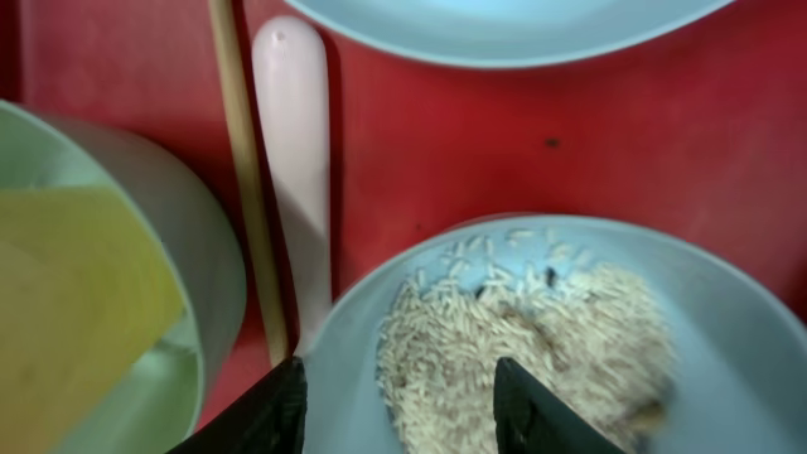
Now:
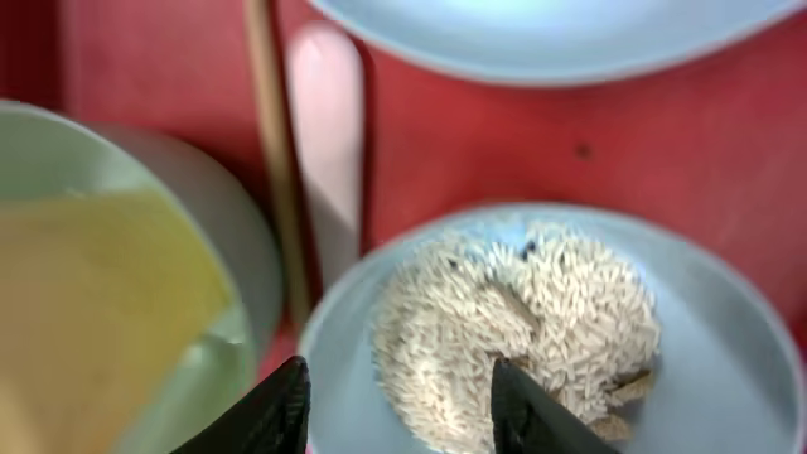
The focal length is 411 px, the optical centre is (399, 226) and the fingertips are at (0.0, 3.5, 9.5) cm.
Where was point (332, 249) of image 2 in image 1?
[303, 257]
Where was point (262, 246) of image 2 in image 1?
[228, 252]
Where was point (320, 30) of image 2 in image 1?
[285, 24]
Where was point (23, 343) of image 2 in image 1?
out of view
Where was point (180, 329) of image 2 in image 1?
[133, 339]
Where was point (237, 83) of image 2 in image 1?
[202, 81]
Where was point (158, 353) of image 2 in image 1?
[103, 363]
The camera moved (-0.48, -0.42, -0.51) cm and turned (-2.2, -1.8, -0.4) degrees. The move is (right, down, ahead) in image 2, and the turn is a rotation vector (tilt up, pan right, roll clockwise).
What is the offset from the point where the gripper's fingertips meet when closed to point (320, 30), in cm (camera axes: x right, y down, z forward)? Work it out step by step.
Same point in image 1: (285, 24)
Lens distortion: small
Without the rotation = (285, 24) rotated by (2.2, 1.8, 0.4) degrees = (298, 5)
Shift in y = 5 - 30 = -25 px
Pixels from centre = 5 - 226 = -221 px
Depth = (focal length * move down - pixels from centre * move ahead) / shift = (411 * (-0.42) - (-221) * (-0.51)) / (-25) = (-172.62 - 112.71) / (-25) = -285.33 / (-25) = 11.4 cm
Right of the camera = (x - centre x) * depth / focal length = (320 - 399) * 11.4 / 411 = -2.2 cm
Down from the camera = (y - centre y) * depth / focal length = (30 - 226) * 11.4 / 411 = -5.4 cm
From the fingertips = (right, down, depth) - fingertips = (-2.2, -5.4, 11.4) - (0.0, 3.5, 9.5) = (-2.2, -8.9, 1.9) cm
Would closing now pinch that exact spot? no
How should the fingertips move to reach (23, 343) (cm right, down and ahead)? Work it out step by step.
Same point in image 1: out of view, so can't triangulate
Estimated depth ≈ 7.7 cm
Right of the camera = (x - centre x) * depth / focal length = (23 - 399) * 7.7 / 411 = -7.0 cm
Down from the camera = (y - centre y) * depth / focal length = (343 - 226) * 7.7 / 411 = 2.2 cm
From the fingertips = (right, down, depth) - fingertips = (-7.0, 2.2, 7.7) - (0.0, 3.5, 9.5) = (-7.0, -1.3, -1.8) cm
Would closing now pinch that exact spot? no
